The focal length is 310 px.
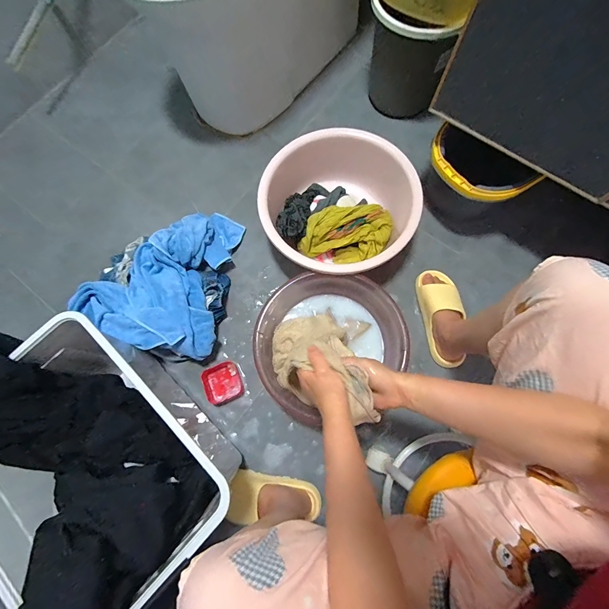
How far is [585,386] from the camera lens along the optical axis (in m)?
0.341

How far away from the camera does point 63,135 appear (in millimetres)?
966

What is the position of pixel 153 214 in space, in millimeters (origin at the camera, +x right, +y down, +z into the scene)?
(-446, -265, 905)

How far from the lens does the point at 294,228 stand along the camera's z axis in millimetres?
742

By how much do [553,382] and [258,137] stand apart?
3.146 ft

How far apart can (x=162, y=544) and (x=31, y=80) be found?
131.1 centimetres

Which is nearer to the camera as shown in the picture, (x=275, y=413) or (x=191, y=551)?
(x=191, y=551)

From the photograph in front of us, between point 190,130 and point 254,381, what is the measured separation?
79.0cm

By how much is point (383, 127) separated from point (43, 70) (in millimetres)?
1061

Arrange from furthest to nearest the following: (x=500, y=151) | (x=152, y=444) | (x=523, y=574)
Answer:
(x=500, y=151), (x=152, y=444), (x=523, y=574)

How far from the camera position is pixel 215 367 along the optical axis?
2.540ft

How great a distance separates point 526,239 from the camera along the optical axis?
0.814 metres

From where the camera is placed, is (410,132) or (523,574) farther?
(410,132)

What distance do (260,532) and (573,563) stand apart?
0.330 metres

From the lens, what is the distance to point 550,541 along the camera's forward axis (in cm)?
33.3

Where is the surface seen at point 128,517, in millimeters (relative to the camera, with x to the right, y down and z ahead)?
(-266, 323, 463)

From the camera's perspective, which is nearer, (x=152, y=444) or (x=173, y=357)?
(x=152, y=444)

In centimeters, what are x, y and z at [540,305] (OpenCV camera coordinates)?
(27.5, 0.2, 35.7)

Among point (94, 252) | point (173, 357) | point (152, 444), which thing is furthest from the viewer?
point (94, 252)

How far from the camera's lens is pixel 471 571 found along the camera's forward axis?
13.83 inches

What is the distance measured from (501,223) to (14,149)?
4.816 feet

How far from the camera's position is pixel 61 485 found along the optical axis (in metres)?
0.513

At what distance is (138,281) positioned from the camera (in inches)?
29.72
